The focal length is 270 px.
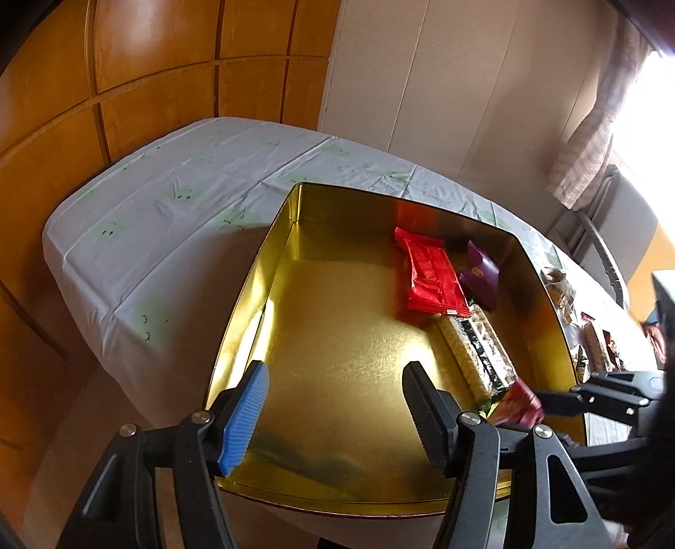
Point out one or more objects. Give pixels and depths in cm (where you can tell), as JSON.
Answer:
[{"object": "red packet", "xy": [434, 276], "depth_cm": 23.7}, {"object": "cracker pack", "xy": [477, 354], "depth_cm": 18.9}, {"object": "purple packet", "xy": [481, 276], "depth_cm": 24.7}, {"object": "chair", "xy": [595, 235]}, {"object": "gold-lined box", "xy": [268, 278], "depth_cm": 21.6}]

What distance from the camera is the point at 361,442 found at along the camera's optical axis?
151mm

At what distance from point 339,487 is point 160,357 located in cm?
15.8

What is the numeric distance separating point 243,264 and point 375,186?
23.5 centimetres

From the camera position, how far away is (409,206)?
10.79 inches

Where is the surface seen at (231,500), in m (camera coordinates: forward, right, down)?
(0.109, -0.066, 0.138)

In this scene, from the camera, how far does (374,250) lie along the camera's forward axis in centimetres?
28.0

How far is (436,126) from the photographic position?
1081mm

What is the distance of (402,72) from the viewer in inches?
37.74

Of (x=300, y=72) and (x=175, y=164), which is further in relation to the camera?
(x=300, y=72)

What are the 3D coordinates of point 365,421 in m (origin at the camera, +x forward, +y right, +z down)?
(0.161, 0.020, 0.100)

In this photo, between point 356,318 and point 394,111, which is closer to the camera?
point 356,318

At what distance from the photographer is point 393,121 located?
1158 millimetres

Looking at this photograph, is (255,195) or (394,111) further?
(394,111)

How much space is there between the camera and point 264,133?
0.487 meters

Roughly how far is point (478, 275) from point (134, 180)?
51.2 cm

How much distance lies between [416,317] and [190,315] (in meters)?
0.195

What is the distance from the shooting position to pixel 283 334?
198 millimetres
